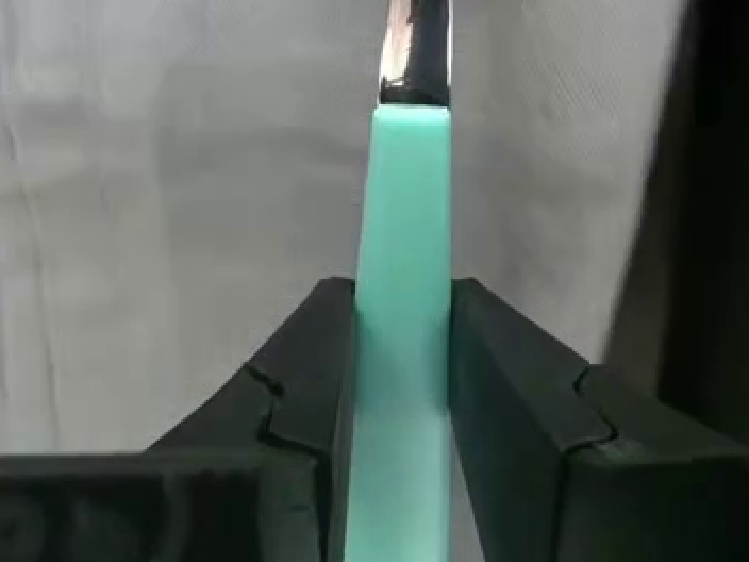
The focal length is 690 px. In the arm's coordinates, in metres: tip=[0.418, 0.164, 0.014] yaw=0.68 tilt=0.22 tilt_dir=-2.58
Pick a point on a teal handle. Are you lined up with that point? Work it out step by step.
Teal handle: at (407, 245)
Where the gripper would land: (411, 319)
Error right in the picture ≈ 0.000 m
Error up in the picture ≈ 0.016 m
Picture right, in the arm's axes = (cos(yaw), sin(yaw)) = (cos(0.68), sin(0.68)) = (0.778, 0.629)
Picture up, in the arm's axes = (-sin(yaw), cos(yaw)) = (-0.629, 0.778)
Move = error right × picture right + error up × picture up = 0.000 × (0.778, 0.629) + 0.016 × (-0.629, 0.778) = (-0.010, 0.012) m
New position = tip + move = (0.418, 0.164) + (-0.010, 0.012) = (0.408, 0.176) m
Distance to move = √((-0.010)² + 0.012²) = 0.016 m
Lined up (within 0.02 m)? 0.016 < 0.02, so yes
